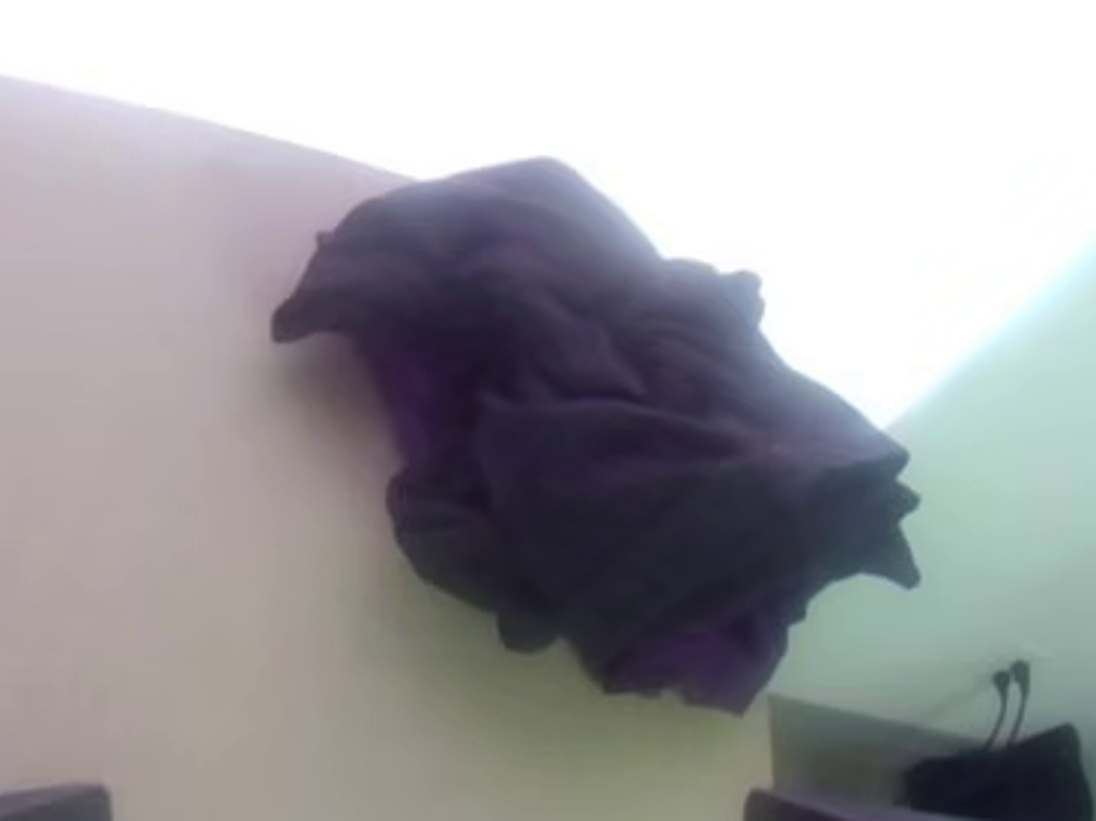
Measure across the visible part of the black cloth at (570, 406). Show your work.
True size ≈ 27.4 cm
Edges: (388, 194), (781, 652)
Apparent size = √((781 - 388)² + (652 - 194)²) = 604 px
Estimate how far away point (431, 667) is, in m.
0.422
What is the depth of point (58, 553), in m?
0.389
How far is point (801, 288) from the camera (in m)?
0.768
